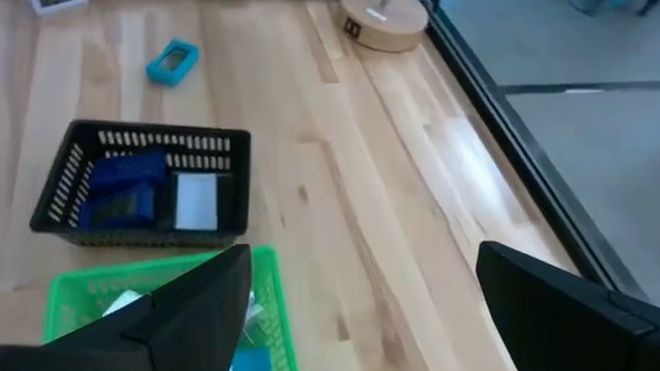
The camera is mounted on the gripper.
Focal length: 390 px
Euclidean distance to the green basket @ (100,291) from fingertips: 26.0 cm.
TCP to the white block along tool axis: 23.7 cm.
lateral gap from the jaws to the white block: Left 14.1 cm.
